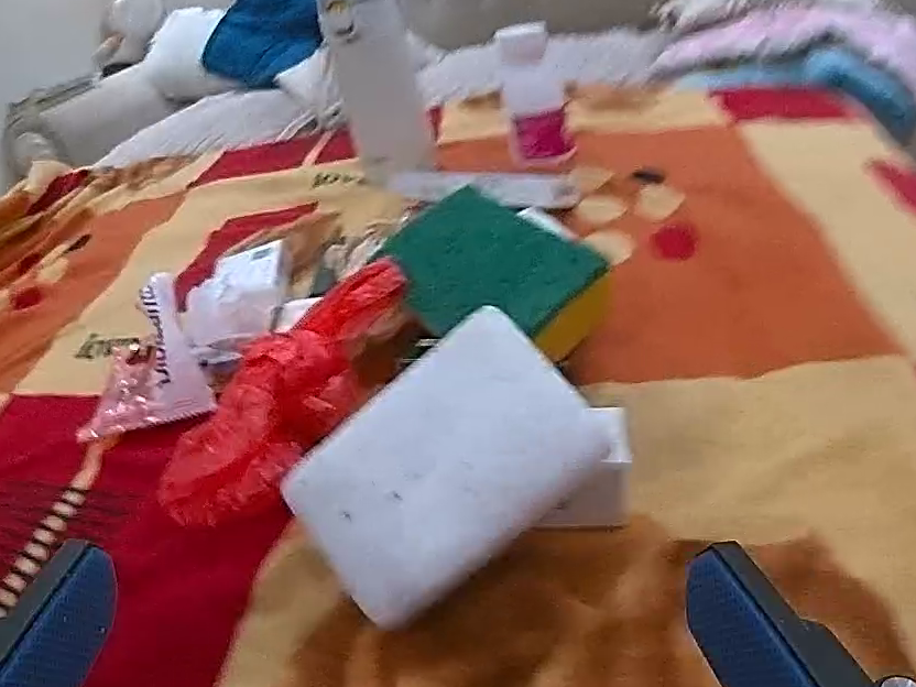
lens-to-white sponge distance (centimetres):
19
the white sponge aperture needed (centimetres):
6
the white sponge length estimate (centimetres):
9
